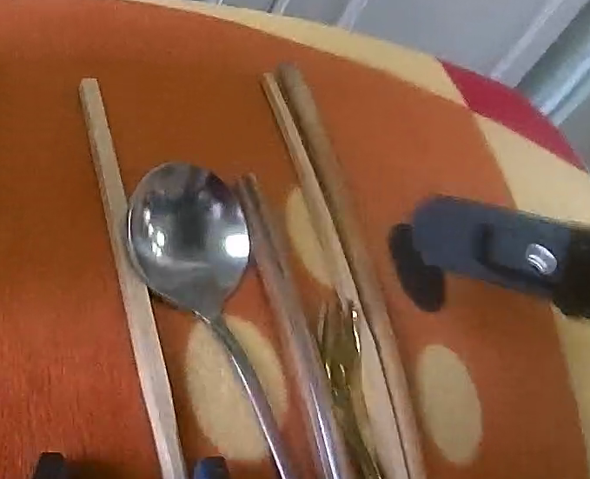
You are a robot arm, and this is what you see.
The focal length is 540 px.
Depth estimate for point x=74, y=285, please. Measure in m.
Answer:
Maybe 0.135 m.
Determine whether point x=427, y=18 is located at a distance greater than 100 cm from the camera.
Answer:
no
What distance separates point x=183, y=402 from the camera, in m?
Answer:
Looks like 0.131 m.
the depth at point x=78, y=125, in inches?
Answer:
The depth is 6.6 in.
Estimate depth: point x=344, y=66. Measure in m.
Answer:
Maybe 0.260 m.
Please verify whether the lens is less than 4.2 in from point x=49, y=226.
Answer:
no
